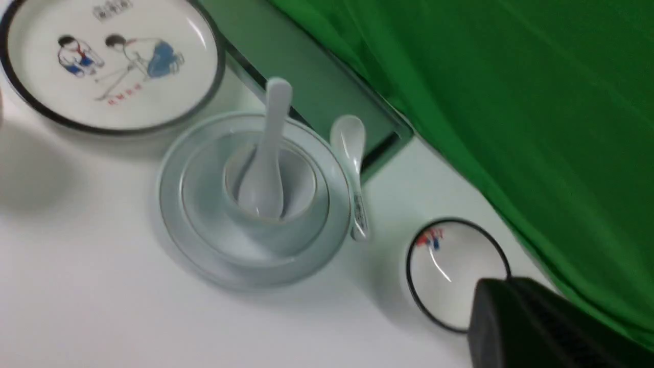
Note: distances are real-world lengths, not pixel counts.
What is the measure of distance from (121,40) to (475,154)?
0.378 metres

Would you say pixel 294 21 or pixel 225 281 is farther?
pixel 294 21

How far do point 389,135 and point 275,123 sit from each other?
20.1cm

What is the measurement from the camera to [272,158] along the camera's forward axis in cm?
36.8

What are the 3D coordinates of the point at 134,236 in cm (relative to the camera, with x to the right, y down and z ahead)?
(-17.1, 3.7, 39.3)

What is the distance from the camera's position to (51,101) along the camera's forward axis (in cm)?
40.2

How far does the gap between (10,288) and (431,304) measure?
34.2 centimetres

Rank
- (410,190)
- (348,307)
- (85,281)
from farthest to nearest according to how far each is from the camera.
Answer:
1. (410,190)
2. (348,307)
3. (85,281)

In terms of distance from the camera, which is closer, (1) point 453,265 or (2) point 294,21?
(1) point 453,265

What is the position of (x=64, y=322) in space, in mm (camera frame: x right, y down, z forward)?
(-208, 99, 356)

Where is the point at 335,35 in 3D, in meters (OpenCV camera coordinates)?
(-0.001, -0.174, 0.516)

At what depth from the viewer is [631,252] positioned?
1.484 feet

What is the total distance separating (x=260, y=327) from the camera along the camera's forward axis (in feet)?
1.318

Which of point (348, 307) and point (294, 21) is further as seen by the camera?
point (294, 21)

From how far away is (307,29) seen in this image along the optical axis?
52.1cm

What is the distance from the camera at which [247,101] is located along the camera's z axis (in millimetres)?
473

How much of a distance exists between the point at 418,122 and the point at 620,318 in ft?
1.021

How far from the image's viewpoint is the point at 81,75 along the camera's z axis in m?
0.421

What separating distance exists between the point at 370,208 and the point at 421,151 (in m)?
0.100

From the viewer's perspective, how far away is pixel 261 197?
38.3 cm

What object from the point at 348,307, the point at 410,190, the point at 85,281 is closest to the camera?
the point at 85,281

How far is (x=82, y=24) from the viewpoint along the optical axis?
0.437 m

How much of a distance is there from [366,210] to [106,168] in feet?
0.801
